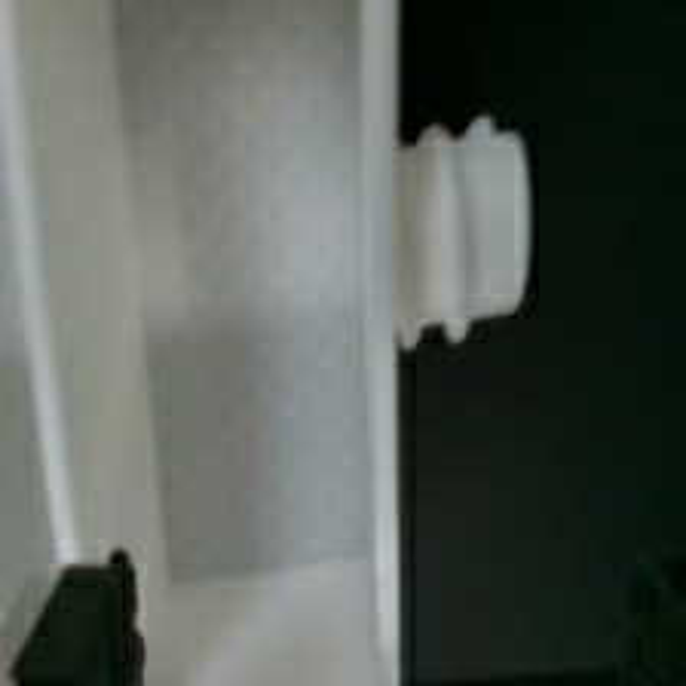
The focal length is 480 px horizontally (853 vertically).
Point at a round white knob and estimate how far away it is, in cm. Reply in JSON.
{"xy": [460, 222], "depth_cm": 9.3}
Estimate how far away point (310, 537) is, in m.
0.141
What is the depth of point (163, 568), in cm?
14.0
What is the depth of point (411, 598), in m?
0.146
